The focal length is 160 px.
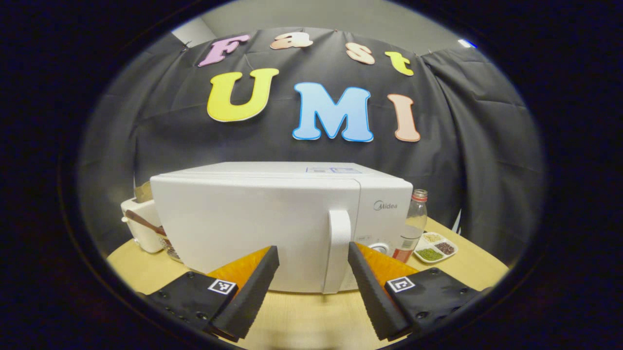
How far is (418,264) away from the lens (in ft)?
0.947

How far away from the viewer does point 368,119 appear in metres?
0.647

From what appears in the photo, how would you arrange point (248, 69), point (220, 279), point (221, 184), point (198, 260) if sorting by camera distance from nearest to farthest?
point (220, 279)
point (221, 184)
point (198, 260)
point (248, 69)

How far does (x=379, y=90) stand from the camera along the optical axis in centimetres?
63.4

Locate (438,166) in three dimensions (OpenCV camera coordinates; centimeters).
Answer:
(67.9, -7.1, 63.1)

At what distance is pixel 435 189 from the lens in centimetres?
64.8

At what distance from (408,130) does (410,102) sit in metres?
0.207

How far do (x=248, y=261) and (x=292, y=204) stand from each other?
0.084m

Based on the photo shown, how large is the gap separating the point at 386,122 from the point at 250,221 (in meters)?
0.744

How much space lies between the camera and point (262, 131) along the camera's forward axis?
2.035 ft

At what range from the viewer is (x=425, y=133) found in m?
0.636

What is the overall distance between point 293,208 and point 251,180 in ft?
0.194

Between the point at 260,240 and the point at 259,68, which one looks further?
the point at 259,68

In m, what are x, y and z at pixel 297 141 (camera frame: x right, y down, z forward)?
(-0.063, -0.179, 0.643)

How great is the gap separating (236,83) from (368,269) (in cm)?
87.7

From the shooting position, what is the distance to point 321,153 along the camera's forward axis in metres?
0.657

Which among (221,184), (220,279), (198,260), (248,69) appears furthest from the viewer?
(248,69)

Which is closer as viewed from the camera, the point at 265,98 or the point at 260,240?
the point at 260,240

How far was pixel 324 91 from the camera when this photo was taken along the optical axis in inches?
24.35

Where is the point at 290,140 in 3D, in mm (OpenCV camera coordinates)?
(-93, -184, 640)

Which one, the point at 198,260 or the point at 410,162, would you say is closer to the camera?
the point at 198,260

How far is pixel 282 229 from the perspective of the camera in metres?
0.173

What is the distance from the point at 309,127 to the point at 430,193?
731 mm
